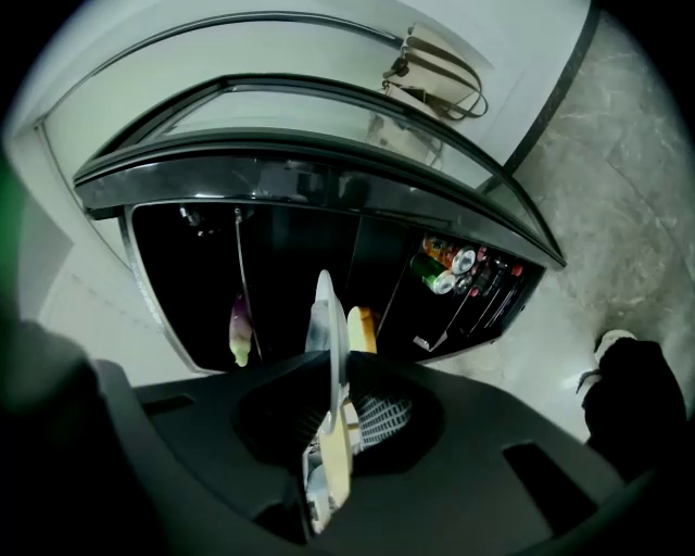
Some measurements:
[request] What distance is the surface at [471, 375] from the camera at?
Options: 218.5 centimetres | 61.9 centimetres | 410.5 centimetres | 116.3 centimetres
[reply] 61.9 centimetres
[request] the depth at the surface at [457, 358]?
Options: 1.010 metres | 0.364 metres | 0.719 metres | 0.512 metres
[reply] 0.719 metres
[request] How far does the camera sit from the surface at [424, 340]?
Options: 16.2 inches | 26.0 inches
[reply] 16.2 inches
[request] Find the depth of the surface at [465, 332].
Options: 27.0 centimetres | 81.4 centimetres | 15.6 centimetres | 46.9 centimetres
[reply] 46.9 centimetres
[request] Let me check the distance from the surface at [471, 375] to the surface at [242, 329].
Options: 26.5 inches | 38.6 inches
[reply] 38.6 inches
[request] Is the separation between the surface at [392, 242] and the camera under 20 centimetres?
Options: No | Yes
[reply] No
